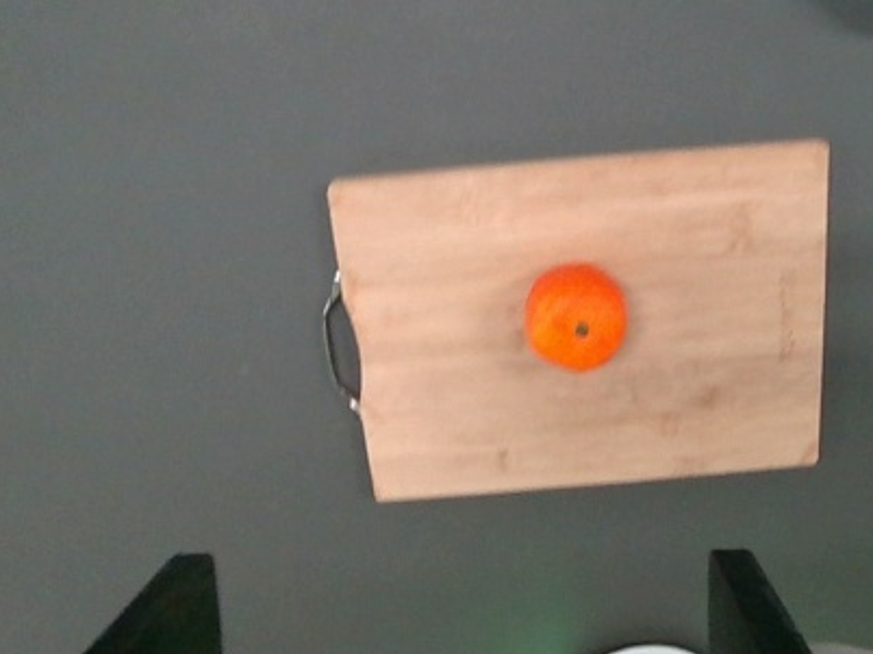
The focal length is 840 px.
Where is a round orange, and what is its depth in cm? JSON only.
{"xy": [578, 311], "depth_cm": 51.9}
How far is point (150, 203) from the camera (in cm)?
56.4
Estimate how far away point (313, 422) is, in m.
0.61
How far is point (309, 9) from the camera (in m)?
0.53
